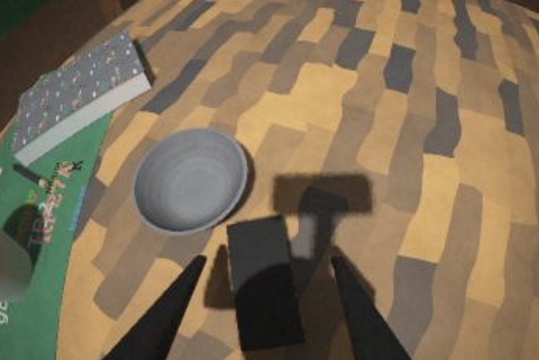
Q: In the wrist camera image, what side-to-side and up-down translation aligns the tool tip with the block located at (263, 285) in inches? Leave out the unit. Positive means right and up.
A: -0.1, -0.8
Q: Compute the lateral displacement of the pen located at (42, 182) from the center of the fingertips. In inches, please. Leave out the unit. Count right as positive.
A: -9.8
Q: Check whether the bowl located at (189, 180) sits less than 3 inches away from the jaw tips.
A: no
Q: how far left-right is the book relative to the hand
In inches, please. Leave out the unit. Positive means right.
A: -9.2
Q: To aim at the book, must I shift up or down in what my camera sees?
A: up
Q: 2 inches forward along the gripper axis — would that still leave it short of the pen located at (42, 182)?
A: yes
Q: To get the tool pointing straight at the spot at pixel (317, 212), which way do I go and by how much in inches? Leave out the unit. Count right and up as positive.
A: 1.3, 0.3
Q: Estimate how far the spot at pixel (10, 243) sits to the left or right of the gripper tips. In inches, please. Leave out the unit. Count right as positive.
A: -9.3
